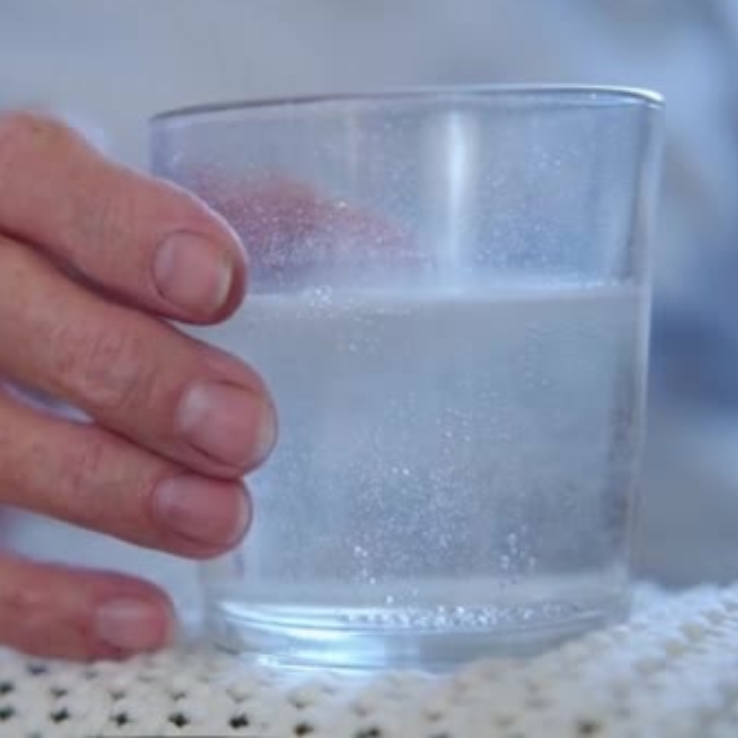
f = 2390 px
Can I get the width of the clear glass tumbler? A rough figure will do. Say it as you would aloud.
nine centimetres

